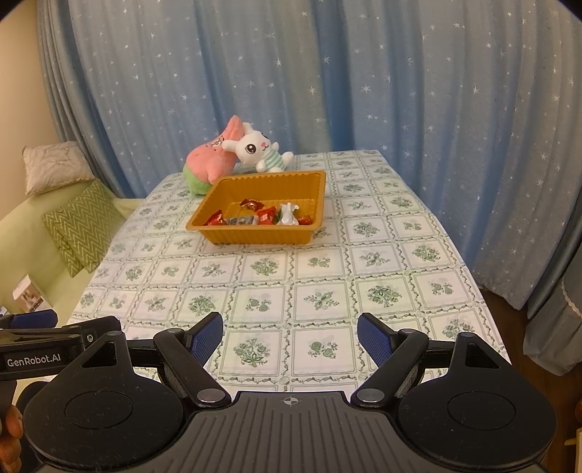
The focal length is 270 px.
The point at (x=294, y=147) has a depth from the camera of 95.5cm.
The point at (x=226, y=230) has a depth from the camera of 49.7cm.
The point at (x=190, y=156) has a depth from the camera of 70.2cm.
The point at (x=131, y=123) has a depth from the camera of 109.9cm.
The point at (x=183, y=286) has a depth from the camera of 48.2cm.
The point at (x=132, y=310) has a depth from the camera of 44.6cm.
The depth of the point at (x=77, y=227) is 104.8cm.
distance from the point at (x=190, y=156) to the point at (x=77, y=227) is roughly 86.2cm
